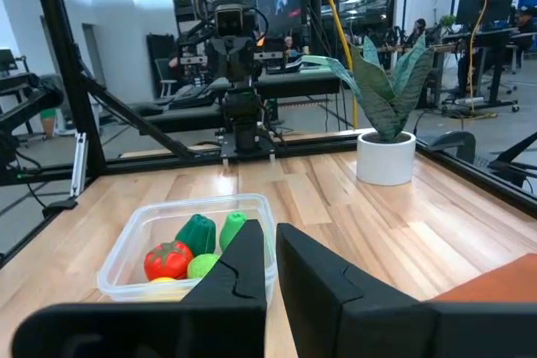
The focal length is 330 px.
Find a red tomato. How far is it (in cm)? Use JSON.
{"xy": [167, 261], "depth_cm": 34.2}
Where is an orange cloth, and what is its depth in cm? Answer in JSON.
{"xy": [520, 282], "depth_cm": 30.8}
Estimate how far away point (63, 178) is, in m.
0.78
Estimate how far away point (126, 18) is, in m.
4.68
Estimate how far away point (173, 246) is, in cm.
35.8
